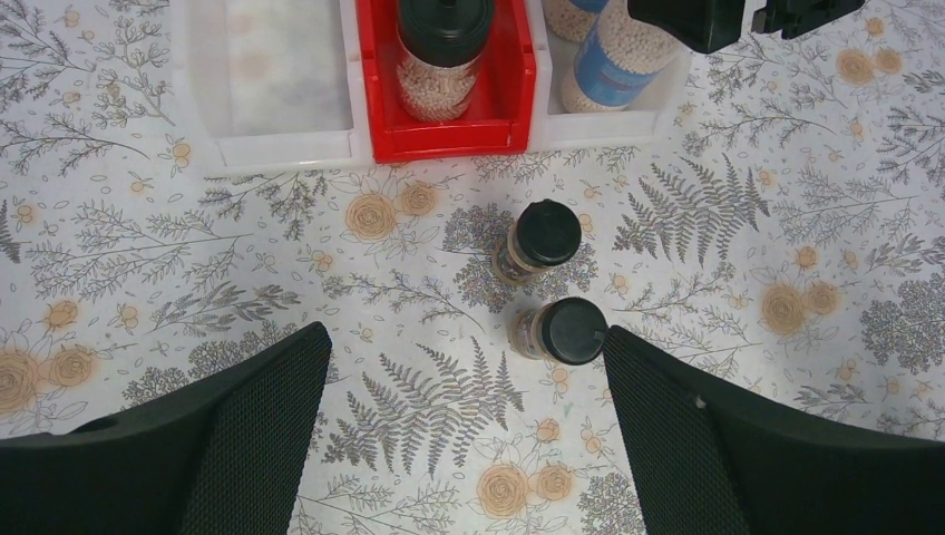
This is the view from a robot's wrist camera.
What's the horizontal offset of the white tray at 266,55 from the tool tip in this view? Answer in centimeters.
=> Left: 17.2cm
Robot, how far forward along the tool axis is the white tray at 266,55 from your fingertips? Answer in centimeters.
=> 31.0cm
The black domed cap at 444,25 is on the left or the right of the end effector?
=> Left
What's the remaining forward stroke to the black domed cap at 444,25? Answer in centimeters.
=> 22.7cm
15cm forward along the gripper axis — would that still leave it short of the dark jar at 559,331? True or false?
=> False
